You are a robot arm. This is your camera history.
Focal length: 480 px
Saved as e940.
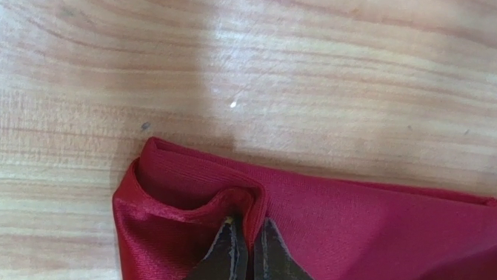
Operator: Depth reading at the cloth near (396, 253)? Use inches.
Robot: 7.2 inches
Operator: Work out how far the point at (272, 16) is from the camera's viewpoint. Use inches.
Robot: 5.1 inches
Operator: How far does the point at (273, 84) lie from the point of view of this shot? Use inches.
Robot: 5.5 inches
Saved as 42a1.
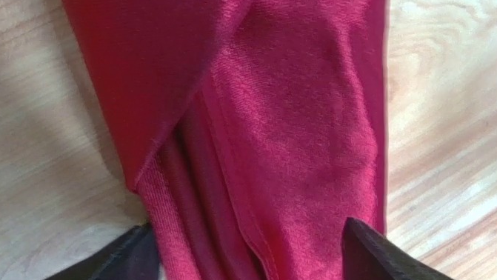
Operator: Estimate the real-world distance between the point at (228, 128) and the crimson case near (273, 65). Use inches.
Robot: 0.9 inches
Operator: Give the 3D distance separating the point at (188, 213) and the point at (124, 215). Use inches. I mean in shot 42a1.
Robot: 0.8 inches
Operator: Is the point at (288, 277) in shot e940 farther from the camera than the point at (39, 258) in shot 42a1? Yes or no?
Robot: No
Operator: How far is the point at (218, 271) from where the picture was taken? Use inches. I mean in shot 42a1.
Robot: 6.5 inches
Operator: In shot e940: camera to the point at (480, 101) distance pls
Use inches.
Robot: 6.4 inches
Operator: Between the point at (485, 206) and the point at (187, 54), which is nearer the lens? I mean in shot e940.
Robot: The point at (187, 54)
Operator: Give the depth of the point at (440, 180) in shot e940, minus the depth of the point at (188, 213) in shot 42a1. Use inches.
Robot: 1.0 inches
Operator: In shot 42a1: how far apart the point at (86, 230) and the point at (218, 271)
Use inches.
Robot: 1.9 inches
